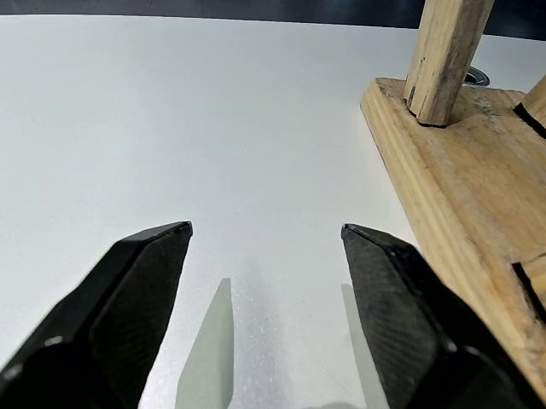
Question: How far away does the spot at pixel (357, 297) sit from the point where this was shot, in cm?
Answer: Roughly 9.0 centimetres.

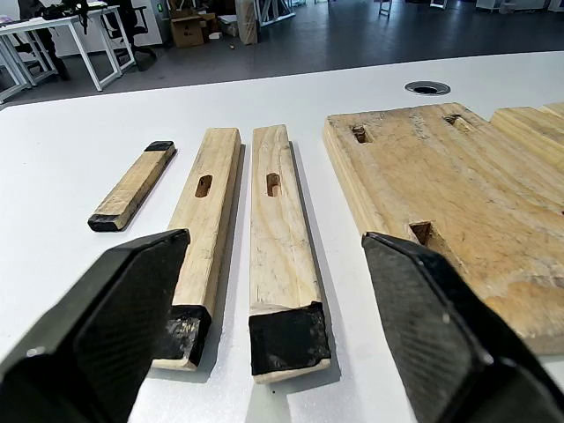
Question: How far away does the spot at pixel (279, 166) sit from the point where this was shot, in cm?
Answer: Roughly 22.1 centimetres.

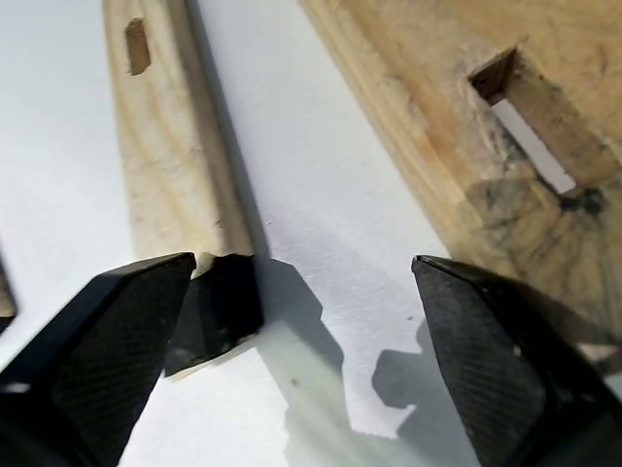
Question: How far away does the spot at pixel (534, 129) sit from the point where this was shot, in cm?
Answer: Roughly 9.9 centimetres.

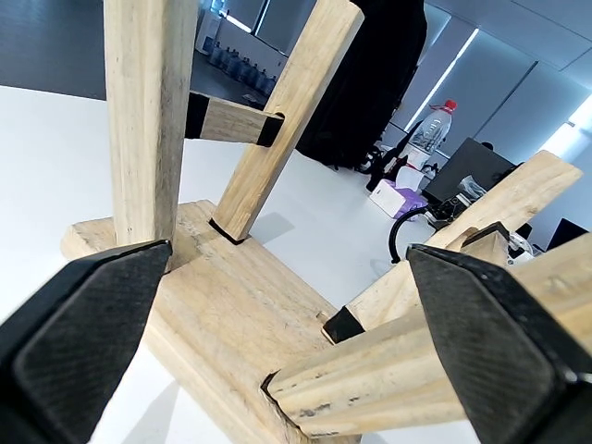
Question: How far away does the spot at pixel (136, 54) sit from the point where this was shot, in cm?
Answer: Roughly 12.0 centimetres.

